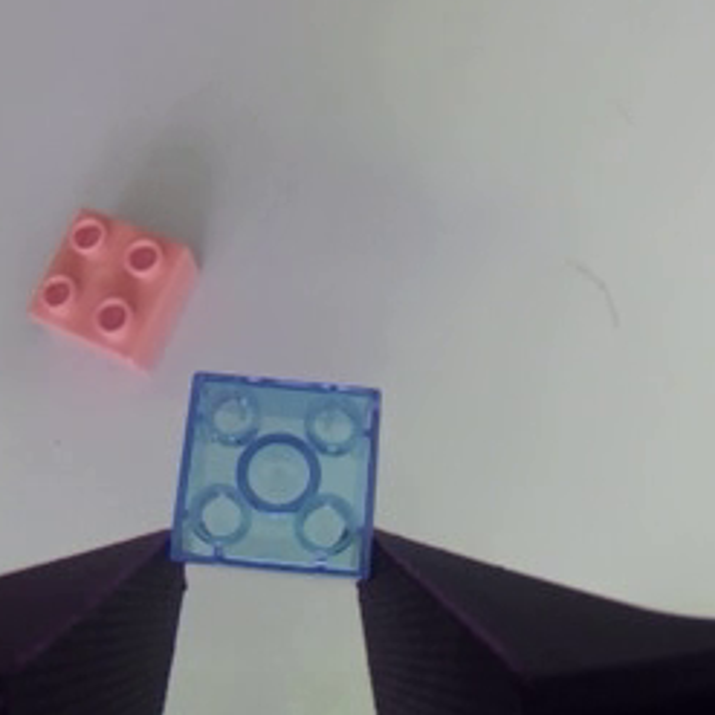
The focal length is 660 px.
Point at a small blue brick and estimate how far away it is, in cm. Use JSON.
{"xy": [282, 473], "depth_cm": 10.1}
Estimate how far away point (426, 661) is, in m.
0.068
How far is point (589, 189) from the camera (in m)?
0.173
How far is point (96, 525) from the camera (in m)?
0.162
